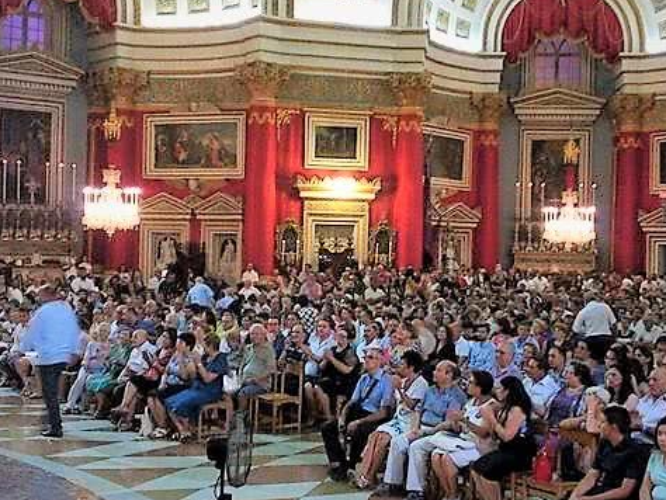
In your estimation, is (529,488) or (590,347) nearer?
(529,488)

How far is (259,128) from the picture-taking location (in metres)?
25.9

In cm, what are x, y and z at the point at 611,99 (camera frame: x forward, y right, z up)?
(3077, 797, 432)

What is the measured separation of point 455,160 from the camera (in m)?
29.3

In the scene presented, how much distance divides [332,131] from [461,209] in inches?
187

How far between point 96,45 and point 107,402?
54.8 feet

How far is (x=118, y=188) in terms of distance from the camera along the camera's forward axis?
2619 cm

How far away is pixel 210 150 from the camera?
26601mm

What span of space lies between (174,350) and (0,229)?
50.3ft

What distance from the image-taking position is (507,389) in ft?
28.3

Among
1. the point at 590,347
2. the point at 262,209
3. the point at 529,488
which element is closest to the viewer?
the point at 529,488

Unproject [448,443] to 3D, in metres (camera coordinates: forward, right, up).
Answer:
(9.06, 0.97, -1.61)

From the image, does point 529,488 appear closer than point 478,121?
Yes

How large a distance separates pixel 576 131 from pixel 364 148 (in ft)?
25.4

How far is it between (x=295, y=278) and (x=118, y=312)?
364 inches

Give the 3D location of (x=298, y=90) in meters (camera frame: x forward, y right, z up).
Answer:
(26.20, -0.84, 3.88)

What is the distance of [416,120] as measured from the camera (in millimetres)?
27086

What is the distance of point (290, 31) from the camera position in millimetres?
25876

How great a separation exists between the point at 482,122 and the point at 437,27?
2880 mm

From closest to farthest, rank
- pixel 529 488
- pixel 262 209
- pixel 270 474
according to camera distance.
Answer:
pixel 529 488, pixel 270 474, pixel 262 209

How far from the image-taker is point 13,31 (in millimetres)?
27471

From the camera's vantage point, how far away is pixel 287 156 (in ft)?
85.8
